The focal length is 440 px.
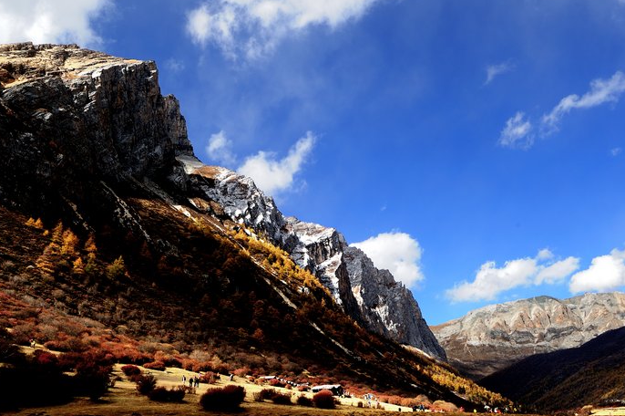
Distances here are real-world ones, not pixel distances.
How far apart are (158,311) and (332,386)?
29204mm

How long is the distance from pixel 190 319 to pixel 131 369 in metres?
31.5

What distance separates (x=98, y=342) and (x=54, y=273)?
20681 millimetres

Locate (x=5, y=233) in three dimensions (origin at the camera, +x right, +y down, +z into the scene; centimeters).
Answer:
(-4434, 370, 6104)

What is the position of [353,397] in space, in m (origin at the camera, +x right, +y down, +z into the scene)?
(5.29, 24.75, 56.84)

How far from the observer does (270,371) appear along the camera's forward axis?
6457 cm

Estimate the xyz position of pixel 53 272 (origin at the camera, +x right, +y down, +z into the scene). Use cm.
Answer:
(-3641, 909, 5937)

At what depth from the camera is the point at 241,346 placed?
70.7 meters

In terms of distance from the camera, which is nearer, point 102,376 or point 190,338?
point 102,376

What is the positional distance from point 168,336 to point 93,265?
16.1 meters

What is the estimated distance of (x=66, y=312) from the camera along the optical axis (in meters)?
52.9

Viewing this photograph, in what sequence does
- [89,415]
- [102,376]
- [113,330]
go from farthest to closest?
1. [113,330]
2. [102,376]
3. [89,415]

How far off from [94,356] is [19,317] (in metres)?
11.1

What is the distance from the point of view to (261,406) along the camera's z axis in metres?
39.3

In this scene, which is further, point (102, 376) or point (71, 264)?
point (71, 264)

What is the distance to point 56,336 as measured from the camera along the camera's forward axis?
4160 cm

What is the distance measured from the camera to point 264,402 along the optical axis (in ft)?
134

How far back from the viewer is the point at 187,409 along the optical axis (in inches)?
1332

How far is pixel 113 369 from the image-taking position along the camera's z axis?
3880cm

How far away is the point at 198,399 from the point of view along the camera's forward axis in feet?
121

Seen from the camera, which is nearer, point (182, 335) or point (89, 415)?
point (89, 415)

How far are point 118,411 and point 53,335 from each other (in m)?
17.3

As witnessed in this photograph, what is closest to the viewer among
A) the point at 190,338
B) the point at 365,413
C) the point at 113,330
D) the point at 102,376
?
the point at 102,376
